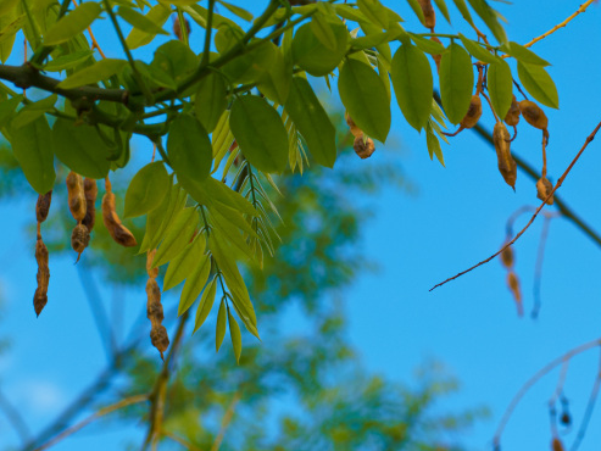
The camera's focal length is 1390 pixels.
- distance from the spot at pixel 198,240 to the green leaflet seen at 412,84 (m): 0.16
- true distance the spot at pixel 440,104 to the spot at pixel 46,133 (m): 0.17
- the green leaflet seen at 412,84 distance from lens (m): 0.58
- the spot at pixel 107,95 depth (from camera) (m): 0.56
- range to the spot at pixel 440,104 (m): 0.60
